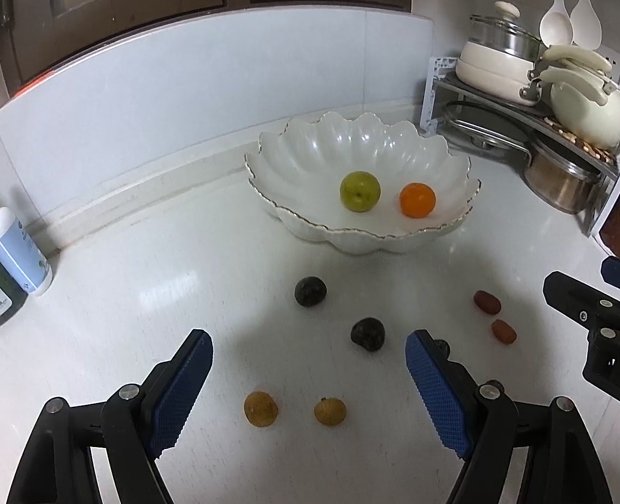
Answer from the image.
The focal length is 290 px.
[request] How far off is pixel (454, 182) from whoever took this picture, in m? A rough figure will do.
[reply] 0.34 metres
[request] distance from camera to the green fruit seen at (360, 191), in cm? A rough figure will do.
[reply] 32 centimetres
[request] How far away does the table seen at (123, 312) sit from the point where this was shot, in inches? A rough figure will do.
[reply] 10 inches
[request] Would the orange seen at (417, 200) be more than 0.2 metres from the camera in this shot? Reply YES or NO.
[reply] YES
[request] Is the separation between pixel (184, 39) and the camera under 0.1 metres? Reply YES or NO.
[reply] NO
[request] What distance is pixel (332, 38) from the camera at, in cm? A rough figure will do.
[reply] 38 centimetres
